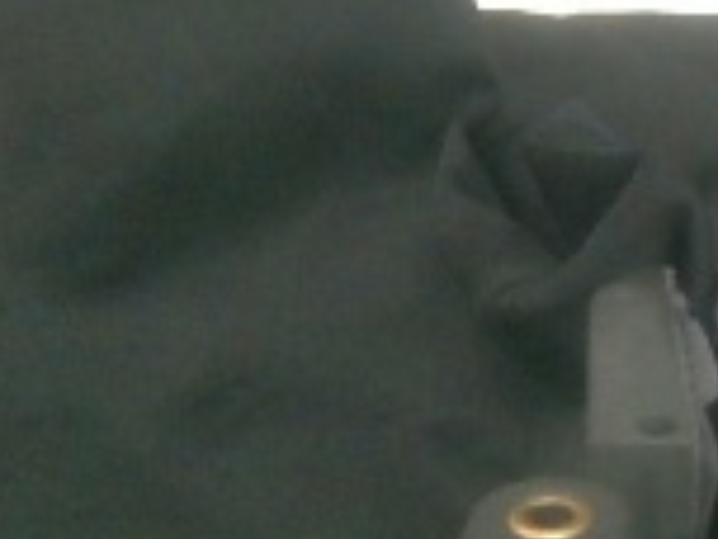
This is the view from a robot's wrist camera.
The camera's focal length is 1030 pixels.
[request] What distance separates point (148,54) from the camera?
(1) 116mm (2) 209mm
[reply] (2) 209mm
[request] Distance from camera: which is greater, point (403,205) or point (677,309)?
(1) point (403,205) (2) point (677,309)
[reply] (1) point (403,205)
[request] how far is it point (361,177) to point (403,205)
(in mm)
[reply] 11mm
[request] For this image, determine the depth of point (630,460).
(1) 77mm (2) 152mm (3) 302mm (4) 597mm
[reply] (1) 77mm
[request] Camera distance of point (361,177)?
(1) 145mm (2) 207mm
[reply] (2) 207mm
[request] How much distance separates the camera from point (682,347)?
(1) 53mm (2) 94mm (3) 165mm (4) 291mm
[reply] (2) 94mm
